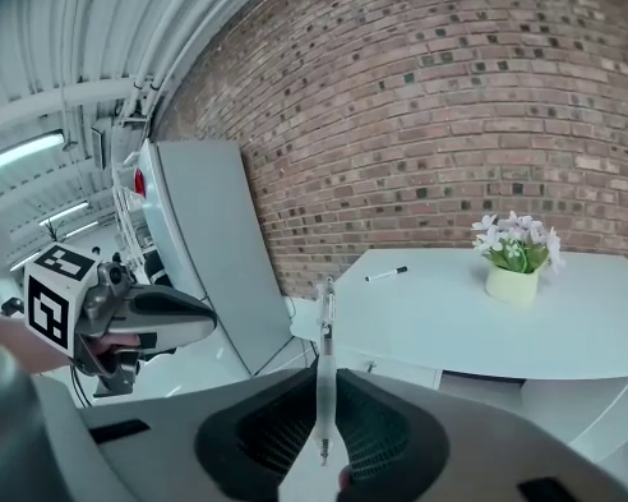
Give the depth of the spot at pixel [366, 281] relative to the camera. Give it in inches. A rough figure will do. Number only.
25
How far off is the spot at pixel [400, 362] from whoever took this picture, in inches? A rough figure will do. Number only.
12
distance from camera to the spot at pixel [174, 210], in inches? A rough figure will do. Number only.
36
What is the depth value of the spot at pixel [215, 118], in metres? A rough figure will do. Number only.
1.35
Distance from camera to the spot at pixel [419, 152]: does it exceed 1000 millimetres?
No.
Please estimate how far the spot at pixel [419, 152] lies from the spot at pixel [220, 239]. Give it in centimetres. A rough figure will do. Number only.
113
